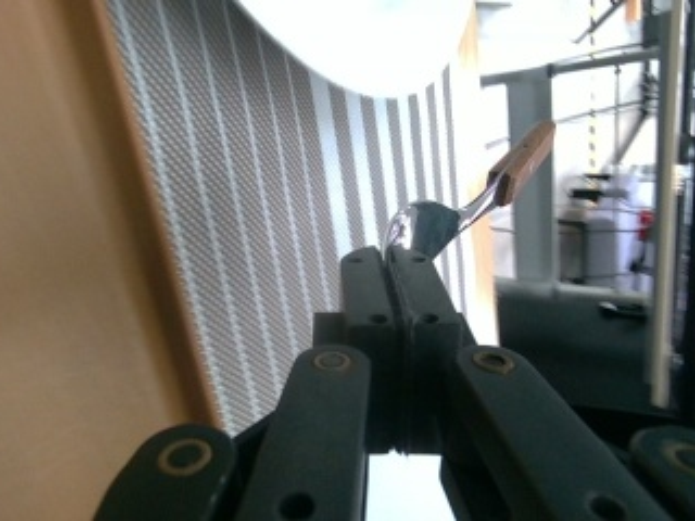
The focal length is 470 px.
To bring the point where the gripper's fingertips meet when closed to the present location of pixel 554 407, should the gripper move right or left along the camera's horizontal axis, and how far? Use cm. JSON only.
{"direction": "right", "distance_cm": 2.0}

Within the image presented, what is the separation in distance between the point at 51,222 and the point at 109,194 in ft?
0.05

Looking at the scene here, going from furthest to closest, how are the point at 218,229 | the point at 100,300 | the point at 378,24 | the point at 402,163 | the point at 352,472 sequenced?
the point at 402,163 > the point at 378,24 > the point at 218,229 > the point at 100,300 > the point at 352,472

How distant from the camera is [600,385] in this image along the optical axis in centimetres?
177.5

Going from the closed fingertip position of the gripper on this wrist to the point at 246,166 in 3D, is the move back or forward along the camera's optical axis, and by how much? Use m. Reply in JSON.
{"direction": "forward", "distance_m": 0.047}

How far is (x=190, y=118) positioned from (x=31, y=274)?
6.2cm

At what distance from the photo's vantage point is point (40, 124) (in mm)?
104

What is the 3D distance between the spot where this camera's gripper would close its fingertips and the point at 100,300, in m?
0.07

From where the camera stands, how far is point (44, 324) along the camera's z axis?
10.9 centimetres

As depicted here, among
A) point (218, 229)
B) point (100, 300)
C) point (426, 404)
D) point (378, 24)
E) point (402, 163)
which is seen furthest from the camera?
point (402, 163)

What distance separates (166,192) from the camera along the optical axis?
135 mm

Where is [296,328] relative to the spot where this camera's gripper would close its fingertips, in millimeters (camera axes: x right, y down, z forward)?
(-28, 21, 77)

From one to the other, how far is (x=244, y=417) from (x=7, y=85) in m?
0.12

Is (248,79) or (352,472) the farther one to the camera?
(248,79)

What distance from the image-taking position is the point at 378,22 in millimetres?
176

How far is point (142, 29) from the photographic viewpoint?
124mm

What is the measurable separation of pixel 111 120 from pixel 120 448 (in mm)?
87

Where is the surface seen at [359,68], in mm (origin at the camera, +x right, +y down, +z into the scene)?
(4, -64, 157)

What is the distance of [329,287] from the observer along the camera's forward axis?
8.06 inches

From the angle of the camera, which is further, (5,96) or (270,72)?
(270,72)

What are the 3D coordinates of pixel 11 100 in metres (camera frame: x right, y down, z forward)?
(-0.072, -0.034, 0.099)

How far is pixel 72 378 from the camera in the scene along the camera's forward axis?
0.12 meters

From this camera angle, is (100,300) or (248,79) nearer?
(100,300)

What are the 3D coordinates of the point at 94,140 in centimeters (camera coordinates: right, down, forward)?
(-6.2, -2.9, 11.3)

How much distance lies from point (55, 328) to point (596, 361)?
6.962 feet

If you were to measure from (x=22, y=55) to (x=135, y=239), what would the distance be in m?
0.05

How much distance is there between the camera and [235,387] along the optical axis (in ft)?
0.54
